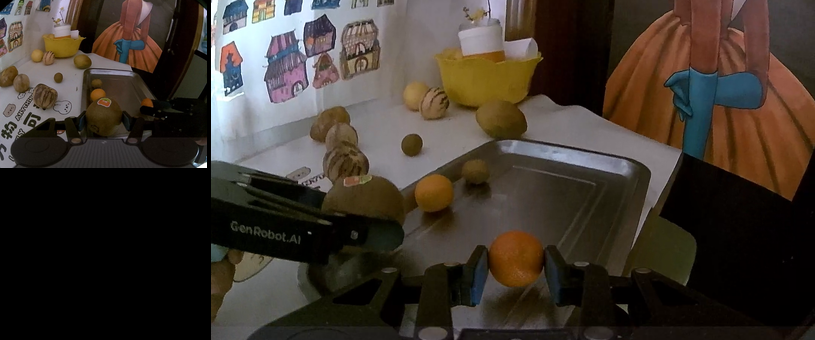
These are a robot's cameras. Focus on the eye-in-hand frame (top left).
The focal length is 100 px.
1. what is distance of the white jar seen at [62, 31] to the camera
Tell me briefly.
I'd estimate 332 millimeters.
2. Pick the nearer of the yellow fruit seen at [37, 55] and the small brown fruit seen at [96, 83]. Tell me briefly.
The small brown fruit is nearer.
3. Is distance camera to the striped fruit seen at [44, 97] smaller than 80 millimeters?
no
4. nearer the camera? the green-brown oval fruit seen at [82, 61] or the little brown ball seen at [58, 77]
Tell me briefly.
I'd say the little brown ball.
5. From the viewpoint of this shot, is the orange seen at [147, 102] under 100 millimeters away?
no
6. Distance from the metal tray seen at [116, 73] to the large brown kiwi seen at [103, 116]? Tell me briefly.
Close to 258 millimeters.
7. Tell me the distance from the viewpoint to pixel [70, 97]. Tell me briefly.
Approximately 219 millimeters.
